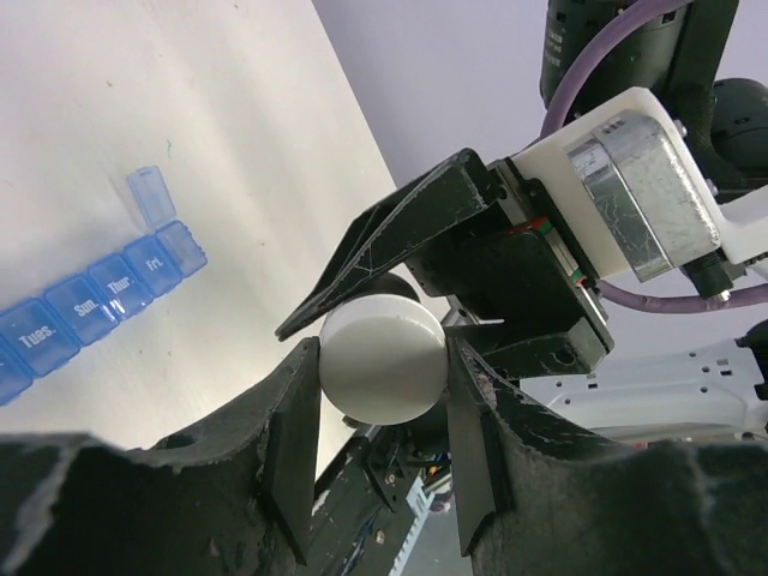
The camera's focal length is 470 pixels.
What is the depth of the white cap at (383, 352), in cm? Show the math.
Actual size ≈ 4.0 cm
Endpoints: (383, 294), (383, 424)
Size in pixels = 424 - 294 = 130 px
Depth = focal length · actual size / size in pixels = 470 · 4.0 / 130 = 14.5 cm
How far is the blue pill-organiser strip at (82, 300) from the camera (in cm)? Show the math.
Actual size ≈ 3.9 cm
Endpoints: (67, 278), (106, 334)
Size in pixels = √((106 - 67)² + (334 - 278)²) = 68 px
Depth = focal length · actual size / size in pixels = 470 · 3.9 / 68 = 27.0 cm
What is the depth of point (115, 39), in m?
0.369
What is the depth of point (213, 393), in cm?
35.0
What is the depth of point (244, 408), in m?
0.089
